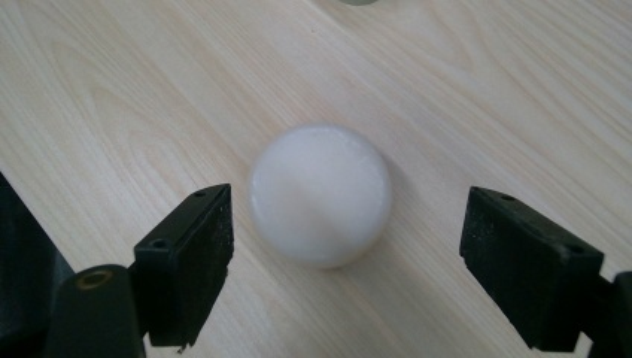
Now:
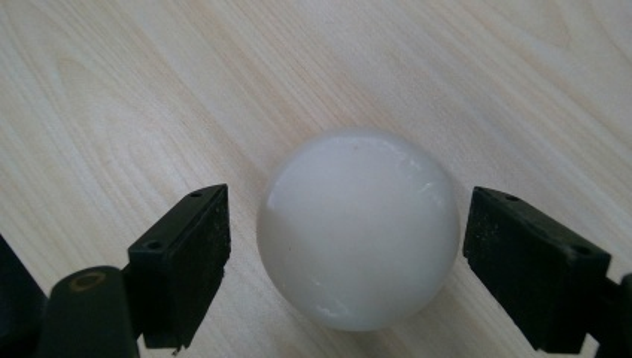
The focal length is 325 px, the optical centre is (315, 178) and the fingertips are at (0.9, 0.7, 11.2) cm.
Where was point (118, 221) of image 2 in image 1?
[137, 210]
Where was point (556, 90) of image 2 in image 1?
[465, 99]
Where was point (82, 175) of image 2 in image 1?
[108, 175]
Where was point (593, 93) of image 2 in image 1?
[492, 101]
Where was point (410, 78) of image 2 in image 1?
[359, 94]
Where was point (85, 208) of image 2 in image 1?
[110, 200]
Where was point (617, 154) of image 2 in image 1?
[513, 143]
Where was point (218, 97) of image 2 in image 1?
[216, 112]
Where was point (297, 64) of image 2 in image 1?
[275, 87]
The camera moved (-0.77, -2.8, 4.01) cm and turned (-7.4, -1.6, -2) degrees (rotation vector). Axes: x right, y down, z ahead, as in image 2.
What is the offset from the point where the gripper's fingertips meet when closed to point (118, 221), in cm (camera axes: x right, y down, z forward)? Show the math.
Match in image 1: (137, 210)
Lens distortion: small
Corrected for the turn = (137, 210) rotated by (7.4, 1.6, 2) degrees = (149, 162)
Shift in y = 162 - 221 = -59 px
Pixels from centre = 162 - 178 = -16 px
Depth = (focal length * move down - pixels from centre * move ahead) / shift = (325 * (-2.8) - (-16) * 4.01) / (-59) = (-910 - (-64.16)) / (-59) = -845.84 / (-59) = 14.3 cm
Right of the camera = (x - centre x) * depth / focal length = (118 - 315) * 14.3 / 325 = -8.7 cm
Down from the camera = (y - centre y) * depth / focal length = (221 - 178) * 14.3 / 325 = 1.9 cm
From the fingertips = (right, down, depth) - fingertips = (-8.7, 1.9, 14.3) - (0.9, 0.7, 11.2) = (-9.6, 1.2, 3.1) cm
Would closing now pinch that exact spot? no
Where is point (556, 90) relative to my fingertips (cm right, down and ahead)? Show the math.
Match in image 1: (465, 99)
Lens distortion: small
Corrected for the turn = (465, 99) rotated by (7.4, 1.6, 2) degrees = (486, 57)
Shift in x = 486 - 556 = -70 px
Pixels from centre = 486 - 315 = 171 px
Depth = (focal length * move right - pixels from centre * move ahead) / shift = (325 * (-0.77) - 171 * 4.01) / (-70) = (-250.25 - 685.71) / (-70) = -935.96 / (-70) = 13.4 cm
Right of the camera: about 10.1 cm
Down from the camera: about -3.7 cm
From the fingertips = (right, down, depth) - fingertips = (10.1, -3.7, 13.4) - (0.9, 0.7, 11.2) = (9.2, -4.4, 2.2) cm
Would closing now pinch that exact spot? no
